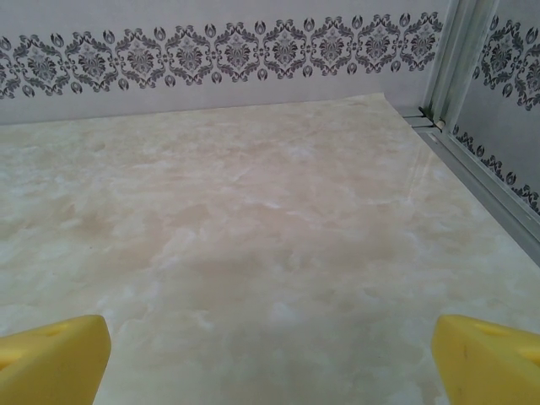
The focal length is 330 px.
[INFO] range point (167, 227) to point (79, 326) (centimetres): 20
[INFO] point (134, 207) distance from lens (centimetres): 29
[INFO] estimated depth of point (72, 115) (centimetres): 42
